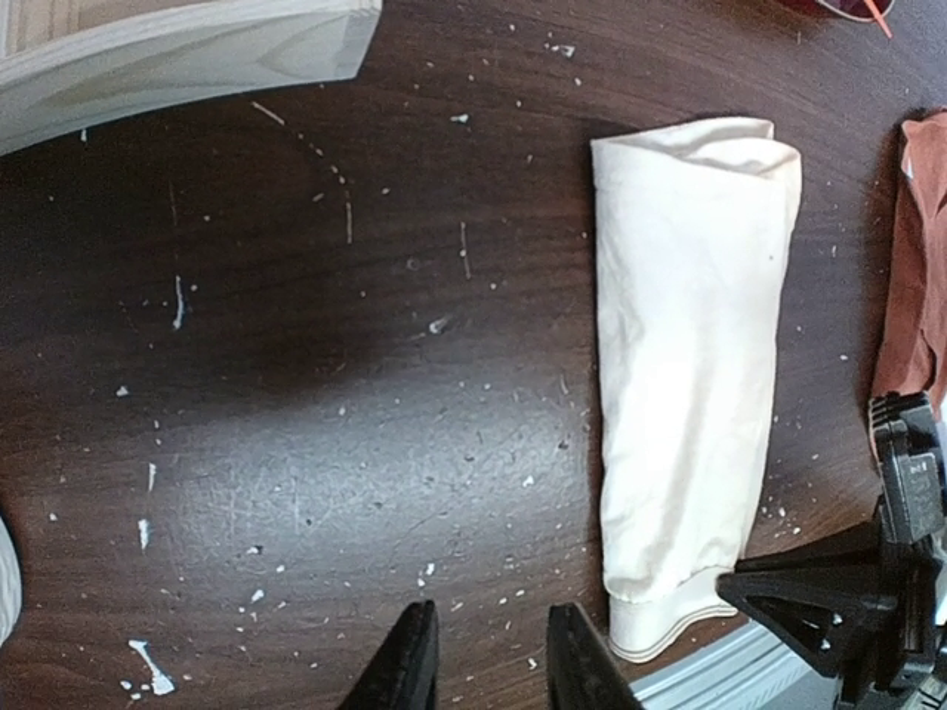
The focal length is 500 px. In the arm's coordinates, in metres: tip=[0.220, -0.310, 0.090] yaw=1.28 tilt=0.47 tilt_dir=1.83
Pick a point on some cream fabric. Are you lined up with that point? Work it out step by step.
Cream fabric: pixel (696, 198)
Going straight down, the gripper lands at: (401, 479)
Gap right in the picture ≈ 0.108 m
Gap up in the picture ≈ 0.098 m
Picture right, in the arm's axes = (cos(yaw), sin(yaw)) = (cos(1.28), sin(1.28)) = (0.287, 0.958)
Picture up, in the arm's axes = (-sin(yaw), cos(yaw)) = (-0.958, 0.287)
Move = gap right · picture right + gap up · picture up = 0.108 · (0.287, 0.958) + 0.098 · (-0.958, 0.287) = (-0.063, 0.132) m
New position = tip + move = (0.220, -0.310) + (-0.063, 0.132) = (0.157, -0.178) m
Distance to move = √((-0.063)² + 0.132²) = 0.146 m
Lined up (within 0.02 m)? 0.146 ≥ 0.02, so no
